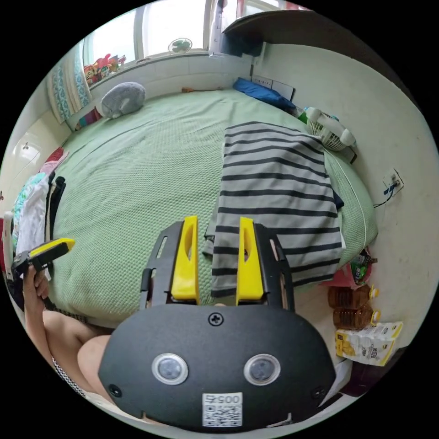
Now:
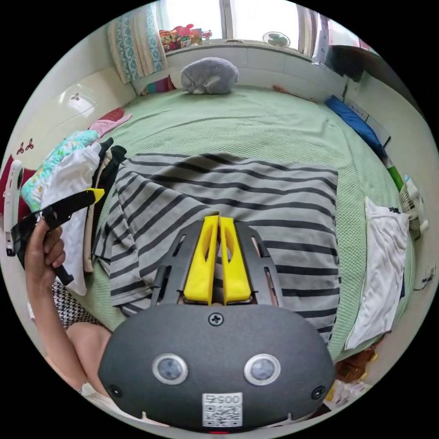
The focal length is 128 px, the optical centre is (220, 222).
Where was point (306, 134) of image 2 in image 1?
[183, 117]
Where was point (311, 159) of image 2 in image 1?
[175, 132]
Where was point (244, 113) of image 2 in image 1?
[141, 122]
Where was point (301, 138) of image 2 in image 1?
[175, 122]
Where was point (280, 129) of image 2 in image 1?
[160, 123]
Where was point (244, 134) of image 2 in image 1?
[131, 138]
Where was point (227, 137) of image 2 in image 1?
[120, 145]
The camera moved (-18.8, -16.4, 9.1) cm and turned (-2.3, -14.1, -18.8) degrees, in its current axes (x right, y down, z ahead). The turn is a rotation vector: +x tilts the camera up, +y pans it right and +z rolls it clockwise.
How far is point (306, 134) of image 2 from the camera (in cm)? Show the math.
In image 1: (183, 117)
Lens distortion: too large to triangulate
Depth by eye: about 30.9 cm
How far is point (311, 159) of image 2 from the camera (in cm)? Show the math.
In image 1: (175, 132)
Lens distortion: too large to triangulate
Depth by eye: about 25.4 cm
